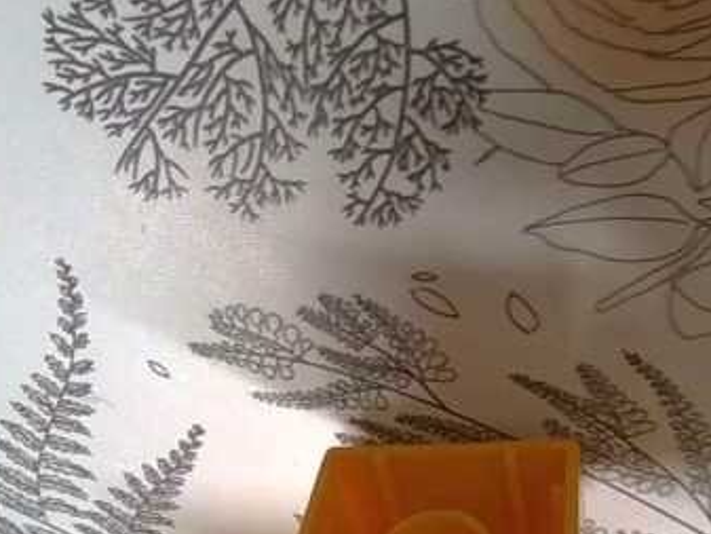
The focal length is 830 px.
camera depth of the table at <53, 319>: 11.2 cm
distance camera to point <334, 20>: 8.6 cm
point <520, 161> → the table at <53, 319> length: 6.5 cm
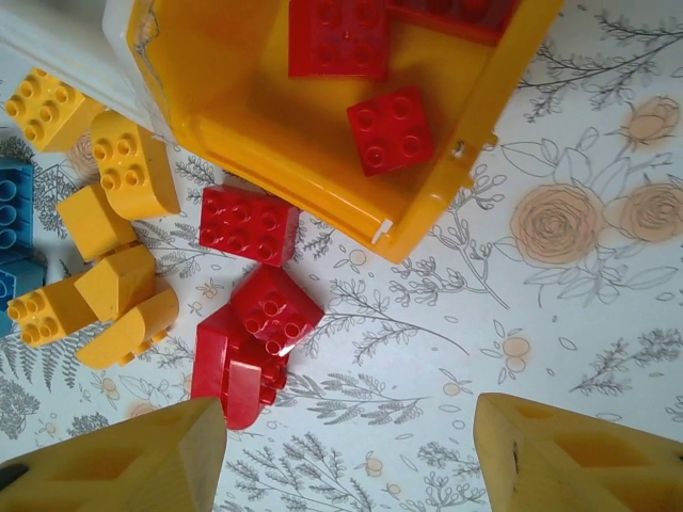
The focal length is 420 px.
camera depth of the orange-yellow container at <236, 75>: 19.3 cm
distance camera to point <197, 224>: 24.3 cm
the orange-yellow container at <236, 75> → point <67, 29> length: 8.1 cm
